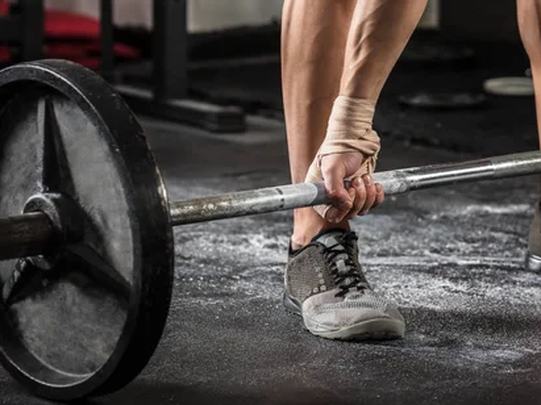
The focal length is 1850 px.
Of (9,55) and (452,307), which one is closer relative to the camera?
(452,307)

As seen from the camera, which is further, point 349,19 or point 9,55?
point 9,55

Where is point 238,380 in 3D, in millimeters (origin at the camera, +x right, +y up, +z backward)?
(-41, -233, -2416)

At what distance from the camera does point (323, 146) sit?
2.55 m

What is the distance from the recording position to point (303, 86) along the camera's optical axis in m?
2.86

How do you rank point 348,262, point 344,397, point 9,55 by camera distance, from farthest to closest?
point 9,55 > point 348,262 > point 344,397

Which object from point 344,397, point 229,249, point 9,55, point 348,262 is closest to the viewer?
point 344,397

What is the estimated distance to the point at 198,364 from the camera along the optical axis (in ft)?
8.23

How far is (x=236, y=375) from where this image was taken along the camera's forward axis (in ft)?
8.03

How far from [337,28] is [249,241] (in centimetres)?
79

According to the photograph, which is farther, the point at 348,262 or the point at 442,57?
the point at 442,57

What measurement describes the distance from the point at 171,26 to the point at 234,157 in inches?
39.7

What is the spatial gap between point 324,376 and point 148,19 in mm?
5355

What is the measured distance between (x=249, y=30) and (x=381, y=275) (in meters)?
4.66

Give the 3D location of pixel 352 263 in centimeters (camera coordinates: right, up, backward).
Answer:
(12, -9, -282)

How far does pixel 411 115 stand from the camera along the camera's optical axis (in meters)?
5.61

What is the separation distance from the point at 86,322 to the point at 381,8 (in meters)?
0.61

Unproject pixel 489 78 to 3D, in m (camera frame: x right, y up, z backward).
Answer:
(0.78, 0.44, -6.60)

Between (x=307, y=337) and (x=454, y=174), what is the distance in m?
0.32

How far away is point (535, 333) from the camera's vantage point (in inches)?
107

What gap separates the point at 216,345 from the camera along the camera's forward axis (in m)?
2.63

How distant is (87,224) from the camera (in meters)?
2.24

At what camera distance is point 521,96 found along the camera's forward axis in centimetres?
603
